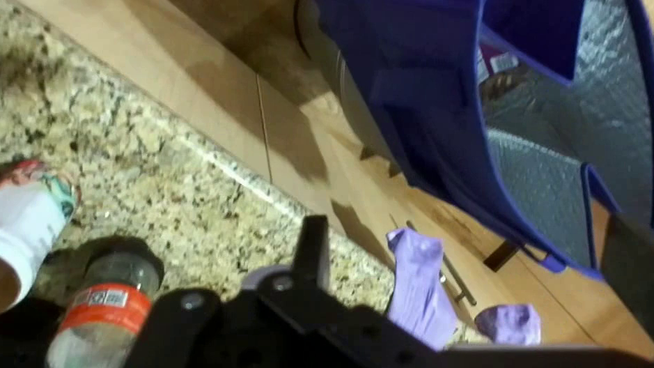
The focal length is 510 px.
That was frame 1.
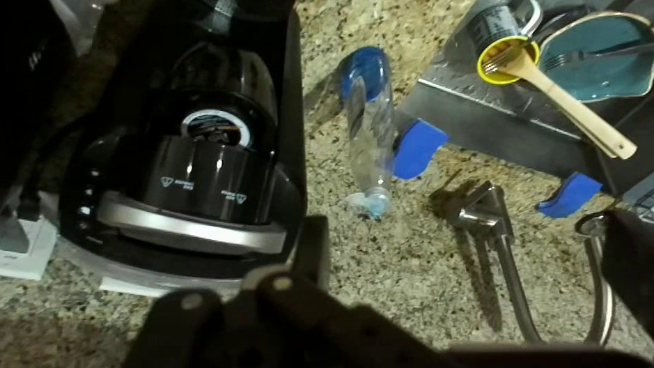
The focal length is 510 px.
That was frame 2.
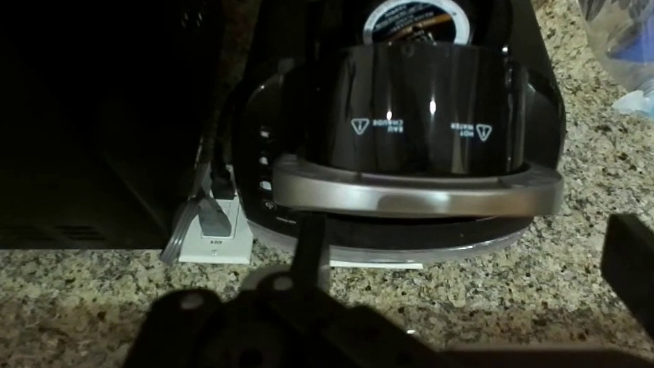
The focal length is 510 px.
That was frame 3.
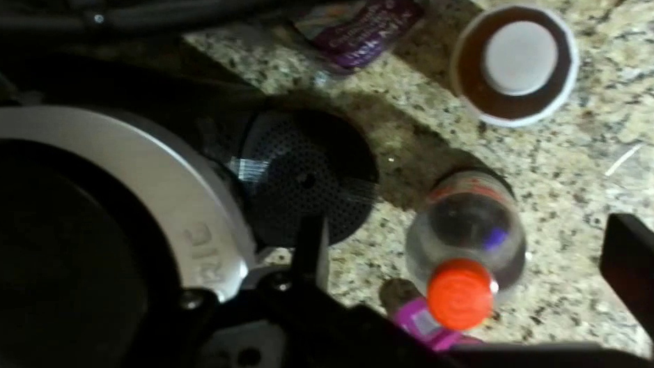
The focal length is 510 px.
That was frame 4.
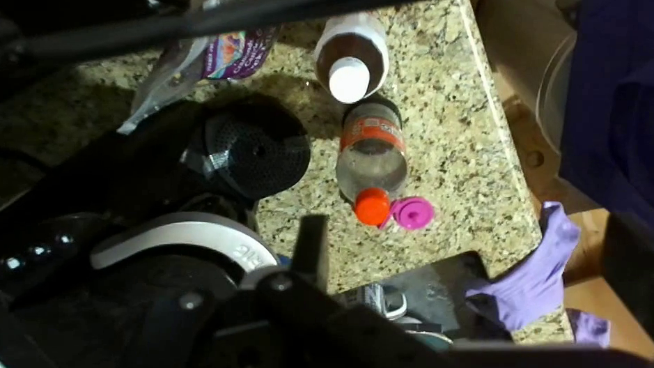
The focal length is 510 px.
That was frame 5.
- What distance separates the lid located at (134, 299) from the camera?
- ~35.8 cm
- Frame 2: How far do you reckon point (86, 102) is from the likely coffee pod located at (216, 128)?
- ~41.7 cm
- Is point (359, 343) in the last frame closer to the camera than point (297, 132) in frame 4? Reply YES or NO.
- YES
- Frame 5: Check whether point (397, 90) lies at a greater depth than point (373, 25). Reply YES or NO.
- YES
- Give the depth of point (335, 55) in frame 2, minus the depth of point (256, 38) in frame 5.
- 18.2 cm
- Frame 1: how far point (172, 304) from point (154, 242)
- ~48.1 cm
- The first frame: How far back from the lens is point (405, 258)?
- ~67.3 cm
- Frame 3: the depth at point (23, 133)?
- ~29.4 cm
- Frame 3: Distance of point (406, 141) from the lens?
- ~20.1 cm
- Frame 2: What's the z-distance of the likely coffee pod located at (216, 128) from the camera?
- ~40.6 cm
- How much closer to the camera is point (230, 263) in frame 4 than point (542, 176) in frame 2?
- 73.2 cm
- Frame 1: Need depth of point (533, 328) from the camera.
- ~80.3 cm
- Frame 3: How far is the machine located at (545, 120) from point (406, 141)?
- ~11.7 cm
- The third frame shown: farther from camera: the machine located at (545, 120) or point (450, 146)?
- the machine located at (545, 120)
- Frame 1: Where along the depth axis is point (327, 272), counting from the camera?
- ~14.2 cm
